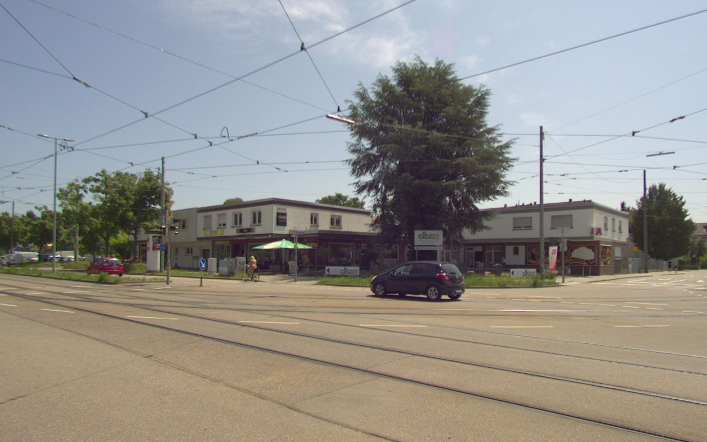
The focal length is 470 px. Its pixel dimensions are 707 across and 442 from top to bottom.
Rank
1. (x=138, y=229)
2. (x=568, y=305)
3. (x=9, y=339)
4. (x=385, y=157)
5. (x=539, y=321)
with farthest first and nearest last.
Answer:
(x=138, y=229), (x=385, y=157), (x=568, y=305), (x=539, y=321), (x=9, y=339)

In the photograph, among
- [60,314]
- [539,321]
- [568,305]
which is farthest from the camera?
[568,305]

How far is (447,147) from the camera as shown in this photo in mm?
37168

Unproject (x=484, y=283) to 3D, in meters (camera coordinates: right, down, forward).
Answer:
(4.70, 2.18, 16.79)

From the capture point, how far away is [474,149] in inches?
1453

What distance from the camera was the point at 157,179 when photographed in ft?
167

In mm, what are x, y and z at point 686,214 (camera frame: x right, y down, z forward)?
(56106, -1132, 78987)

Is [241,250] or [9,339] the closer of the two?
[9,339]

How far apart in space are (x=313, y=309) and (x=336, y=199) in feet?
183

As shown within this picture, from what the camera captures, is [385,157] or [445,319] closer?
[445,319]

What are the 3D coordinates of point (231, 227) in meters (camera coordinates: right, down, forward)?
(-12.66, 0.71, 49.29)

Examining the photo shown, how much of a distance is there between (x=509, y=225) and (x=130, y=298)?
41.9 metres

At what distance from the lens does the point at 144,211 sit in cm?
5094

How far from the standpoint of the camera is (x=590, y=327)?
998 centimetres

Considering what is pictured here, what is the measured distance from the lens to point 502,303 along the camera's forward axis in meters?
16.1

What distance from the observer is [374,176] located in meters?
43.9

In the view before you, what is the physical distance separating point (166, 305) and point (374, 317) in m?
7.18

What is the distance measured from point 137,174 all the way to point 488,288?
143 feet

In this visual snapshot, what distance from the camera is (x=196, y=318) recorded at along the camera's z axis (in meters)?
11.5

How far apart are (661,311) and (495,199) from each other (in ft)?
84.4

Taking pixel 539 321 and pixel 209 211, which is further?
pixel 209 211

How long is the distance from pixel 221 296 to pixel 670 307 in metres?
16.1

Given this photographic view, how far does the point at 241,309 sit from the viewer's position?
14.0m
